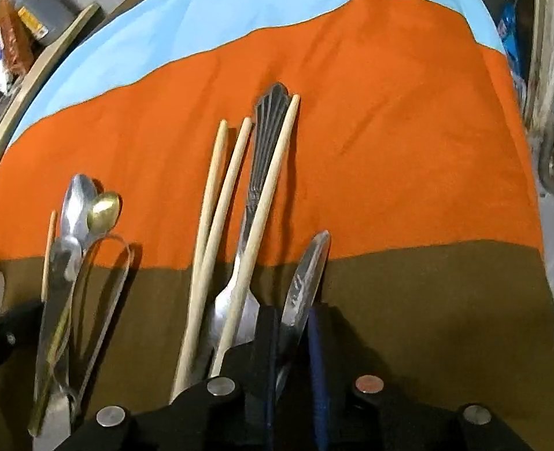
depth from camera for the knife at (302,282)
Approximately 12.3 centimeters.
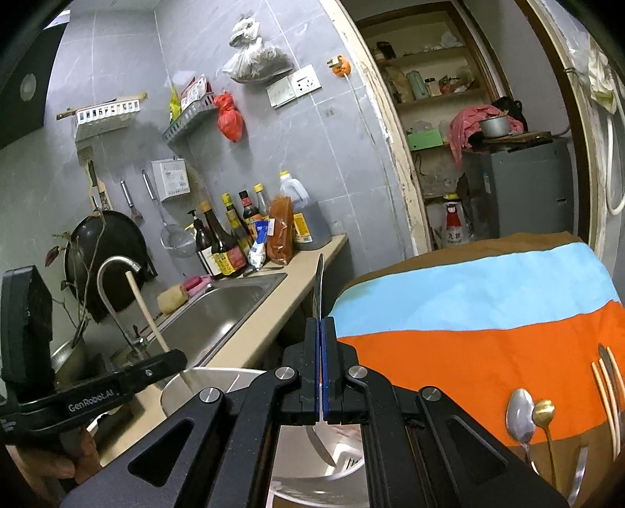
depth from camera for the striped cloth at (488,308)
Approximately 25.5 centimeters.
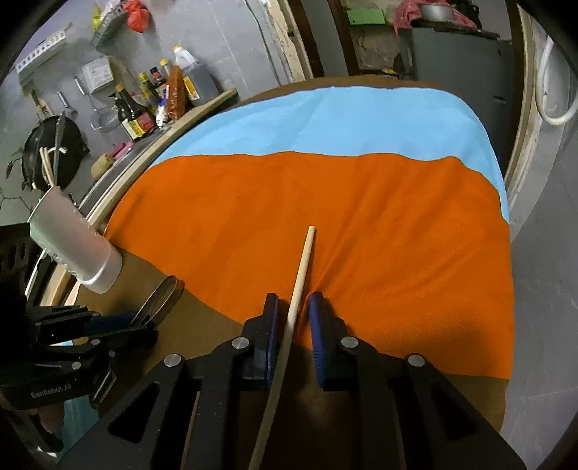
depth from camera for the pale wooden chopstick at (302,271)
Approximately 12.5 centimeters.
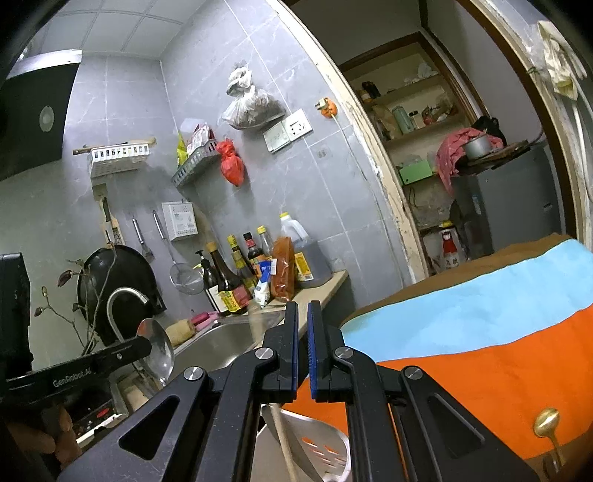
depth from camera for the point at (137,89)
Approximately 74.6 centimeters.
